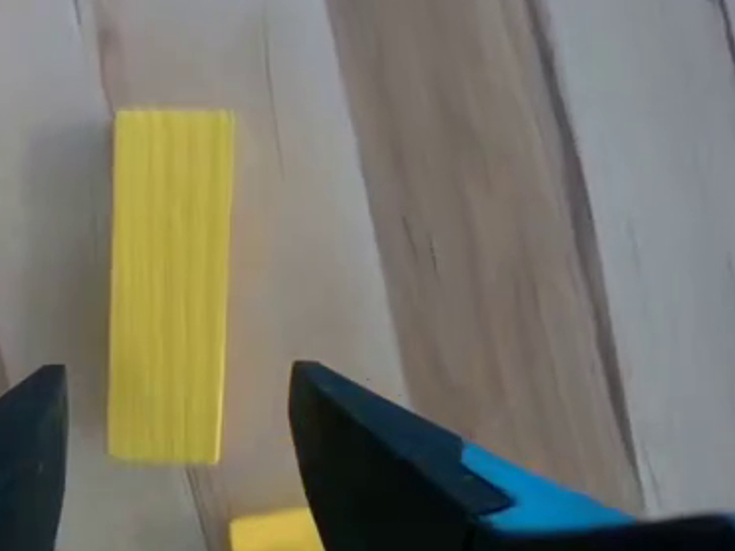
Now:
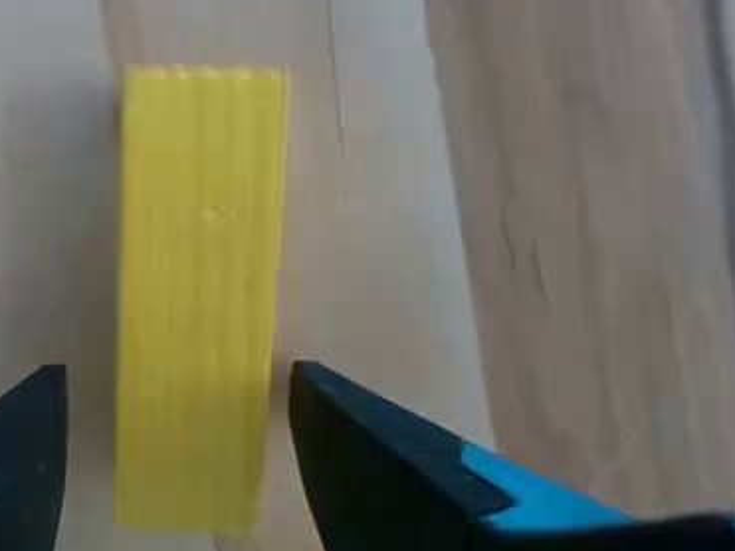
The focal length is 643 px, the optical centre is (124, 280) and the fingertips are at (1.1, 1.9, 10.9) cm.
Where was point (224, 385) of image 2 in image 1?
[192, 351]
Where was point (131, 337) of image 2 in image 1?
[119, 322]
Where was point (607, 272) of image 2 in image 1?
[487, 262]
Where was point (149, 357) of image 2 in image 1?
[133, 337]
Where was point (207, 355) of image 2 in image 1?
[178, 329]
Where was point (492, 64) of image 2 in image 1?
[390, 101]
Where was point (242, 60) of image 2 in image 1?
[202, 101]
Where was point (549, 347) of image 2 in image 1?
[447, 321]
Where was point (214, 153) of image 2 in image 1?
[181, 178]
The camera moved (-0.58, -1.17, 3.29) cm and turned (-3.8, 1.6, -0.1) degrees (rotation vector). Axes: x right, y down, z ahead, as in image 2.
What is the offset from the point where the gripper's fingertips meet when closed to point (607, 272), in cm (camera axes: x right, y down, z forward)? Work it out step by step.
Match in image 1: (487, 262)
Lens distortion: small
Without the rotation = (487, 262) rotated by (3.8, -1.6, 0.1) degrees = (465, 220)
Disparity in x = 465 - 607 = -142 px
Pixels from centre = 465 - 124 = 341 px
Depth = (focal length · move right - pixels from centre · move ahead) / disparity = (643 · (-0.58) - 341 · 3.29) / (-142) = (-372.94 - 1121.89) / (-142) = -1494.83 / (-142) = 10.5 cm
Right of the camera = (x - centre x) · depth / focal length = (607 - 124) · 10.5 / 643 = 7.9 cm
Down from the camera = (y - centre y) · depth / focal length = (272 - 280) · 10.5 / 643 = -0.1 cm
From the fingertips = (right, down, depth) - fingertips = (7.9, -0.1, 10.5) - (1.1, 1.9, 10.9) = (6.8, -2.0, -0.4) cm
Between the fingers? no
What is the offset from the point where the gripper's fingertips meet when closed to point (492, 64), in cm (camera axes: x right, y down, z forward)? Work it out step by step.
Match in image 1: (390, 101)
Lens distortion: small
Without the rotation = (390, 101) rotated by (3.8, -1.6, 0.1) degrees = (375, 57)
Disparity in x = 375 - 492 = -117 px
Pixels from centre = 375 - 124 = 251 px
Depth = (focal length · move right - pixels from centre · move ahead) / disparity = (643 · (-0.58) - 251 · 3.29) / (-117) = (-372.94 - 825.79) / (-117) = -1198.73 / (-117) = 10.2 cm
Right of the camera = (x - centre x) · depth / focal length = (492 - 124) · 10.2 / 643 = 5.8 cm
Down from the camera = (y - centre y) · depth / focal length = (64 - 280) · 10.2 / 643 = -3.4 cm
From the fingertips = (right, down, depth) - fingertips = (5.8, -3.4, 10.2) - (1.1, 1.9, 10.9) = (4.7, -5.3, -0.7) cm
Between the fingers? no
